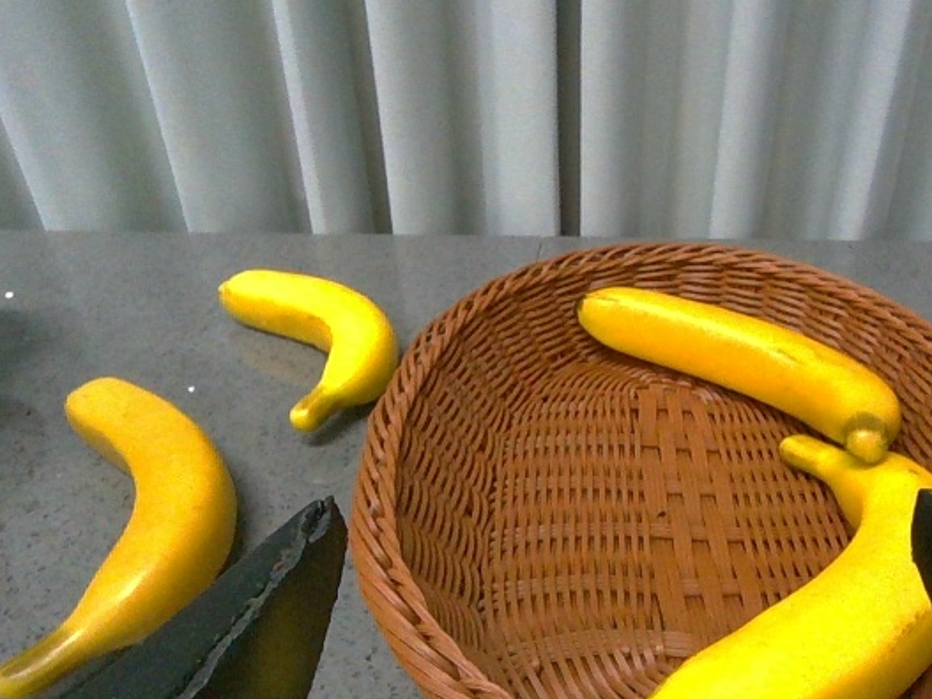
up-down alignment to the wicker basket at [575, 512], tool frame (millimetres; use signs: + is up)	-145
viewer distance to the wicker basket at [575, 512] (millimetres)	308
